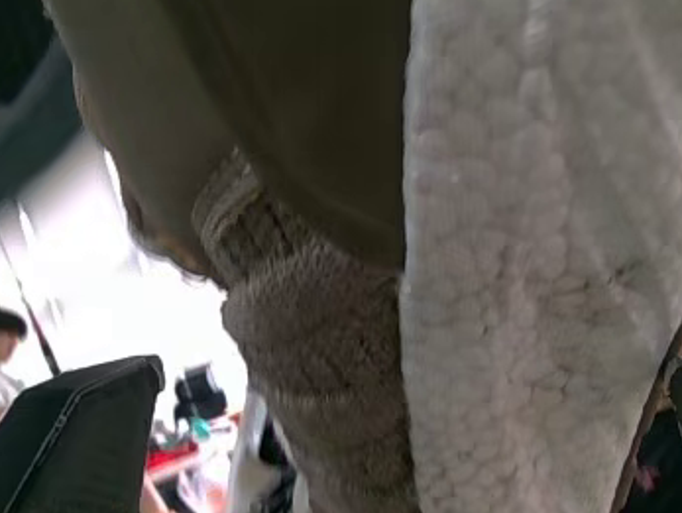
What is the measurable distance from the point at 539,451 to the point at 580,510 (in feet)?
0.043

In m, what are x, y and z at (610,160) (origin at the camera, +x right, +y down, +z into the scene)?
(0.027, -0.010, 0.077)

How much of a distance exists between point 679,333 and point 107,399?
0.222 ft

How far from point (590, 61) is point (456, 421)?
0.040m

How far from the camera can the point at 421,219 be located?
0.255 ft

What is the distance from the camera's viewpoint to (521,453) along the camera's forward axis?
89 mm

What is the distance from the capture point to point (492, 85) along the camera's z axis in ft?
0.241

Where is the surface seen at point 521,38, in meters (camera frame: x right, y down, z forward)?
(0.016, -0.020, 0.072)

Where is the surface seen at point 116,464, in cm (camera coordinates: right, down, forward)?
(-2.6, 2.4, 8.6)

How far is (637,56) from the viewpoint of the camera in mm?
74

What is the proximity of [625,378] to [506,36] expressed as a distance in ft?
0.142

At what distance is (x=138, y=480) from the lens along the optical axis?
0.302 ft

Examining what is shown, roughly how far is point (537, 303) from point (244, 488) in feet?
0.781

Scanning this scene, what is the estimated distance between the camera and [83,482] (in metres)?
0.076

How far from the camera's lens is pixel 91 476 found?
79 millimetres

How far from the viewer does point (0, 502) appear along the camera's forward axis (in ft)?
0.211

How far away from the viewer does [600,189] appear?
79 millimetres
